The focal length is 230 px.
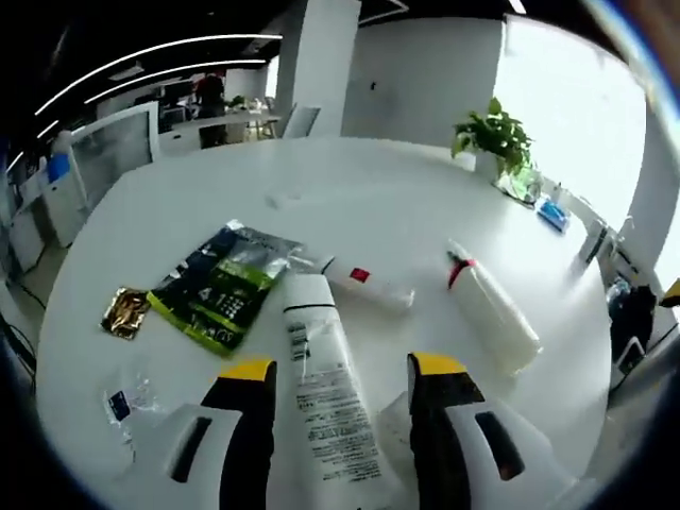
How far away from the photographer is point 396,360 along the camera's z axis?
0.532ft

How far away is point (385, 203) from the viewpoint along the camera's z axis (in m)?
0.390

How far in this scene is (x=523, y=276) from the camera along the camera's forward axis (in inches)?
10.72

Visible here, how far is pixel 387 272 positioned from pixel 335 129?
9.463ft

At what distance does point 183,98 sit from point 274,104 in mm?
2346

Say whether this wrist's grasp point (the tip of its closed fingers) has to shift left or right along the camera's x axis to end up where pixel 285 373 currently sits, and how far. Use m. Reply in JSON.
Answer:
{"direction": "left", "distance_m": 0.040}

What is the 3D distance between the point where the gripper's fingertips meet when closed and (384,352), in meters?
0.062

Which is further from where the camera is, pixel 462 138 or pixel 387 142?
pixel 387 142

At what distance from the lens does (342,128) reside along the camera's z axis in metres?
3.148

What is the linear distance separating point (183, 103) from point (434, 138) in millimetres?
4326

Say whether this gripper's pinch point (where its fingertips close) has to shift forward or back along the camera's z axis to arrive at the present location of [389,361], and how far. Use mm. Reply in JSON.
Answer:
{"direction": "forward", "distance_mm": 37}

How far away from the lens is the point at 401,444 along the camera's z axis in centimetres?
9.3

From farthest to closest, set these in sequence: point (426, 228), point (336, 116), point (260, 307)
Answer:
point (336, 116), point (426, 228), point (260, 307)

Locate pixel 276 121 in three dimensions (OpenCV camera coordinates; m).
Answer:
(-0.709, -1.398, 1.994)

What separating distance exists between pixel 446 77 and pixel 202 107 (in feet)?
11.672

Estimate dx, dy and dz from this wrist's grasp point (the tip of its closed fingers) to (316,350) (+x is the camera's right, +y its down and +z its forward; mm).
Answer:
(-16, 11, 12)

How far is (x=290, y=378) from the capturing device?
5.55 inches

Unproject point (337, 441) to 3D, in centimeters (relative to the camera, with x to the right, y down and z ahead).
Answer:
(-0.4, 10.5, 9.5)

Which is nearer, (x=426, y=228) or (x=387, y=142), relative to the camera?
(x=426, y=228)

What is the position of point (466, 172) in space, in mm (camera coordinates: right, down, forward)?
(504, -338, 785)

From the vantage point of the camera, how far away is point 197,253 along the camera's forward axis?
0.220 metres

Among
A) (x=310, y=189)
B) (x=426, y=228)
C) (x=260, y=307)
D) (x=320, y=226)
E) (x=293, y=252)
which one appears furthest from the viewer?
(x=310, y=189)

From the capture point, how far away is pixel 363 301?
208mm

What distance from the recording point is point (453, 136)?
2036 mm

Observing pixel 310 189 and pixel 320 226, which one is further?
pixel 310 189

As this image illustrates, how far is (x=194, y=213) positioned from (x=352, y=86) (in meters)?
3.507

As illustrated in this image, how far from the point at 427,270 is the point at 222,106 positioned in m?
3.949
